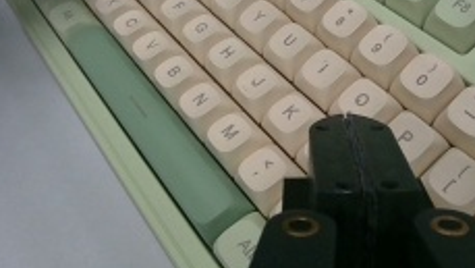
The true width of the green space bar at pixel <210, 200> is 16 millimetres.
